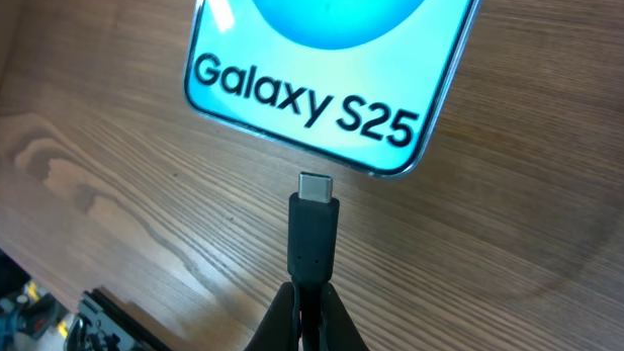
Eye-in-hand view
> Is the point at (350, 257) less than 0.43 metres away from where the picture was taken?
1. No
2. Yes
2.
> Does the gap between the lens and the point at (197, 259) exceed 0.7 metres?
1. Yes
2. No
2.
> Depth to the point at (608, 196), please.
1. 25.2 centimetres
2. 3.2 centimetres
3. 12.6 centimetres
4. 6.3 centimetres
1.
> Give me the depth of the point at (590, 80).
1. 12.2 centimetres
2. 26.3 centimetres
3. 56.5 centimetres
2.
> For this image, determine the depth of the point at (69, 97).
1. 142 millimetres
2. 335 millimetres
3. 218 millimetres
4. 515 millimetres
4.
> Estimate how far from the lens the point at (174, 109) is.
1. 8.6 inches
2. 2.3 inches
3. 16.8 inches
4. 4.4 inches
3.
